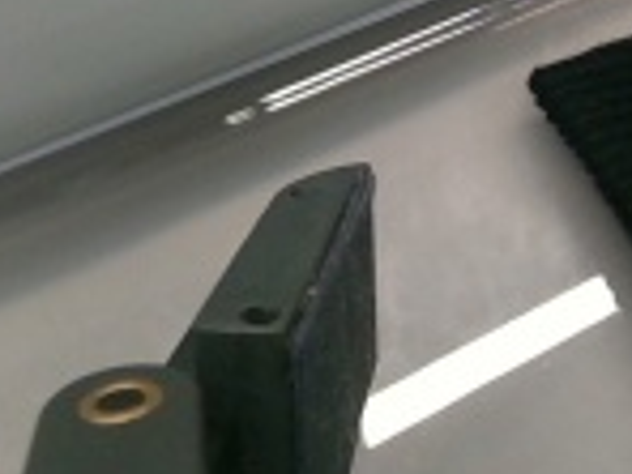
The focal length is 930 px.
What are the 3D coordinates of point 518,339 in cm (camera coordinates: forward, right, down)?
(14.7, 3.3, 1.7)

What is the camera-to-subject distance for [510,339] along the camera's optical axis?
14.7 cm

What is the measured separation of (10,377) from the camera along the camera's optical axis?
0.490 feet

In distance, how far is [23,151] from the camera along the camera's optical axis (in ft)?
0.533

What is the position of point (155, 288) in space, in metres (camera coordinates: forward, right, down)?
(0.155, -0.025, 0.008)

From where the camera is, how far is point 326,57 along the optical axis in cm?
17.4

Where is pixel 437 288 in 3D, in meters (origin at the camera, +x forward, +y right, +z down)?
(0.152, 0.020, 0.008)

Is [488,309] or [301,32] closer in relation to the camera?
[488,309]

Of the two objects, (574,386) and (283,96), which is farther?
(283,96)

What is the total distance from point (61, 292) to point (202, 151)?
0.033m

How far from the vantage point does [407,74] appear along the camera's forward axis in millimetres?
174

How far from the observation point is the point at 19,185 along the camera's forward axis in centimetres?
16.4

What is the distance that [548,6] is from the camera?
180 mm

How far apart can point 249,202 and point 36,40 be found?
4.2cm

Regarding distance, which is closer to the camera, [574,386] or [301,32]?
[574,386]

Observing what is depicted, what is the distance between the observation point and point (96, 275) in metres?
0.157

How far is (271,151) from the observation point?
16.7 centimetres

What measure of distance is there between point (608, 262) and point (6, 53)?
99 millimetres

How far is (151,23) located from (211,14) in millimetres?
10
